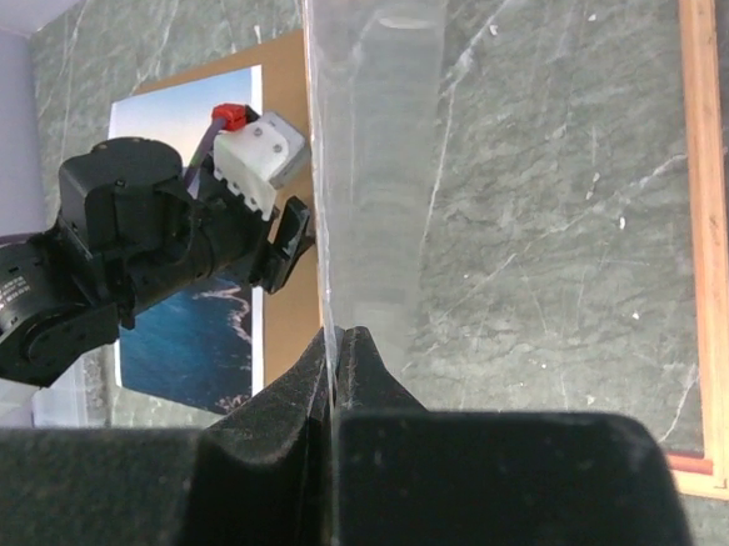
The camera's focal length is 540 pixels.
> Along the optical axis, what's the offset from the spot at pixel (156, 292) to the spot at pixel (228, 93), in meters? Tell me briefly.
About 0.229 meters further away.
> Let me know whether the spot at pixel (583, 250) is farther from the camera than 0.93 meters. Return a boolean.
false
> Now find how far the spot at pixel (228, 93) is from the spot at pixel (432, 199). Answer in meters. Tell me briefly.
Somewhere around 0.287 meters.
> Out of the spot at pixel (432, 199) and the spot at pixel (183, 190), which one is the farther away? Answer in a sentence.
That's the spot at pixel (432, 199).
